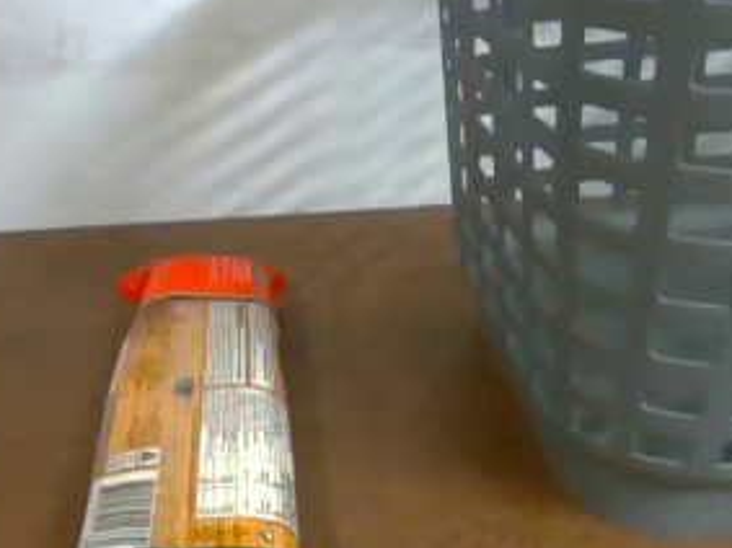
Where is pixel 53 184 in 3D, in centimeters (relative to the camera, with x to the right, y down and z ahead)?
(-23.1, -6.6, 59.8)

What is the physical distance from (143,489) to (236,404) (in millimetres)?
63

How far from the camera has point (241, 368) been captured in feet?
1.250

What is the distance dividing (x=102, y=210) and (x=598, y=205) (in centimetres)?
42.0

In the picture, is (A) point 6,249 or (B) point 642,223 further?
(A) point 6,249

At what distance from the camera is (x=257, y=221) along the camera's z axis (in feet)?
2.027

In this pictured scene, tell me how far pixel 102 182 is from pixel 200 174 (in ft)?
0.238

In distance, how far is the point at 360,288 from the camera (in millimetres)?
522

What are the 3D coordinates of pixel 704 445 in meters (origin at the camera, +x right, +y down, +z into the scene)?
(0.118, 0.061, 0.311)

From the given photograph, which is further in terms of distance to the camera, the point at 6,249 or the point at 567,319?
the point at 6,249

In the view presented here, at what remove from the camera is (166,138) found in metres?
0.594

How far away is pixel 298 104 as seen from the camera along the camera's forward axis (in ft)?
1.952

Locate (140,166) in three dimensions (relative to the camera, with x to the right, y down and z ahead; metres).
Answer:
(-0.165, -0.078, 0.601)

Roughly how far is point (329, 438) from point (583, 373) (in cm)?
12.4

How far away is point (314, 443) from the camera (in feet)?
1.274

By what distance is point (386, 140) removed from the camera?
61.7 cm

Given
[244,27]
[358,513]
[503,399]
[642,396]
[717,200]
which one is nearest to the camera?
[717,200]

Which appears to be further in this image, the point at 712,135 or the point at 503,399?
the point at 503,399

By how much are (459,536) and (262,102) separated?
35.8 centimetres

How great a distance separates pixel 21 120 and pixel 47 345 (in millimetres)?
197

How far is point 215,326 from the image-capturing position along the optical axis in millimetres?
407

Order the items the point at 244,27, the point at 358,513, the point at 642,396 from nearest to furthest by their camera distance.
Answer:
the point at 642,396, the point at 358,513, the point at 244,27

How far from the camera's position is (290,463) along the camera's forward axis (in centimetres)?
34.3
